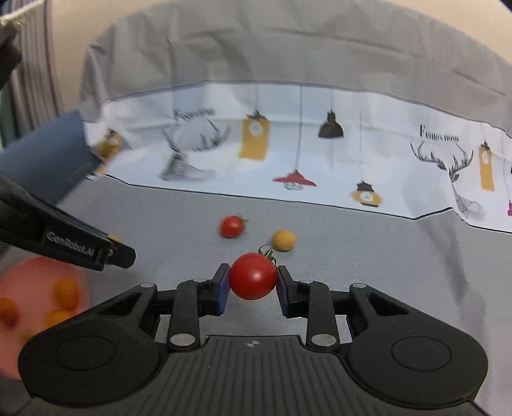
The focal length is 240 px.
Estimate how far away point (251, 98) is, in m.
0.486
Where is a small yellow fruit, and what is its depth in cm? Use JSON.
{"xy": [283, 239], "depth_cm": 30.2}
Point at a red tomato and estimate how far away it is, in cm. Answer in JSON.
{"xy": [253, 275], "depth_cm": 12.9}
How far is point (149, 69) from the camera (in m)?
0.474
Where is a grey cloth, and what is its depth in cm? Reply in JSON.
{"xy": [372, 45], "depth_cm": 40.4}
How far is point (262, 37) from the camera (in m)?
0.425
